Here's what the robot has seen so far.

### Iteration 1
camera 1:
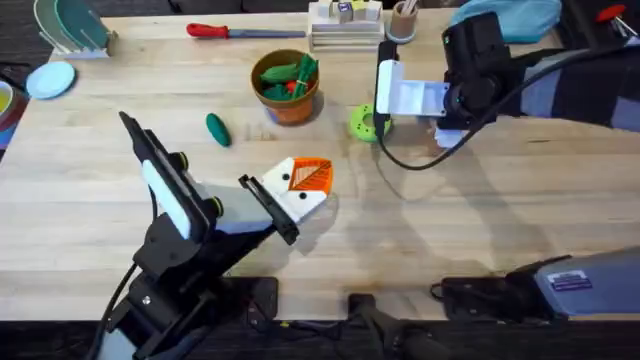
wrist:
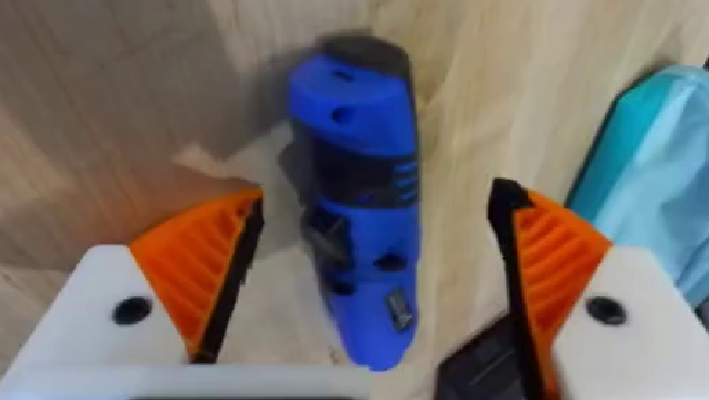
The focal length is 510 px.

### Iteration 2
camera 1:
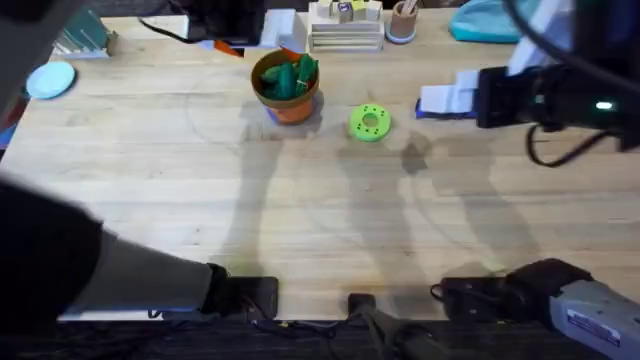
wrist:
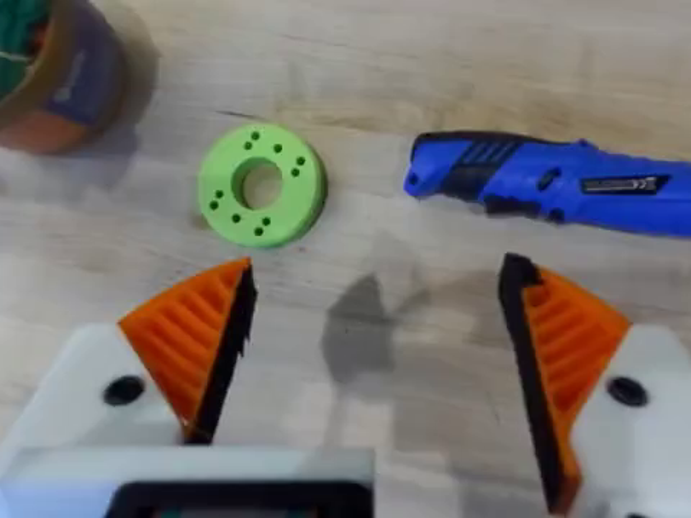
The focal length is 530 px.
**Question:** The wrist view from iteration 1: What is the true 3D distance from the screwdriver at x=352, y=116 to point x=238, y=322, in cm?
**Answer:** Around 14.2 cm.

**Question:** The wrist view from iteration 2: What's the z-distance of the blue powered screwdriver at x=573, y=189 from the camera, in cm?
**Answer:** Around 31.0 cm.

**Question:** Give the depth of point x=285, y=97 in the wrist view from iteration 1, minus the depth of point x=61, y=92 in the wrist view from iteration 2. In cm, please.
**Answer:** -16.1 cm.

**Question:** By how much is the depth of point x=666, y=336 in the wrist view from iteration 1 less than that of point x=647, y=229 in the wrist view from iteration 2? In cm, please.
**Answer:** 18.2 cm.

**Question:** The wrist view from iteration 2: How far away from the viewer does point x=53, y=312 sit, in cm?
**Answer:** Around 40.5 cm.

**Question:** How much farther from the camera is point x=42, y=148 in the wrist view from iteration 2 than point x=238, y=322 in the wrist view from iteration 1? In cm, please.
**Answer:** 13.2 cm.

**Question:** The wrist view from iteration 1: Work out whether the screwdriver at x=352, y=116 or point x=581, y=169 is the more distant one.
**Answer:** Point x=581, y=169.

